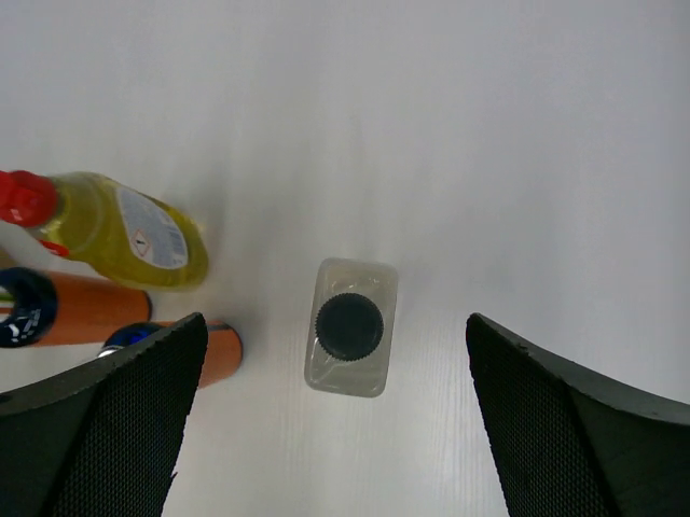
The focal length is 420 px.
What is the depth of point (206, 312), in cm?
40.4
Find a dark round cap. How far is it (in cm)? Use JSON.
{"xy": [348, 320], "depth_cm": 21.4}
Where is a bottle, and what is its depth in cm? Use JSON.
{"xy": [90, 220], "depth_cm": 25.4}
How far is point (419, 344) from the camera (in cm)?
38.7
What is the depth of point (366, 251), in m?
0.400
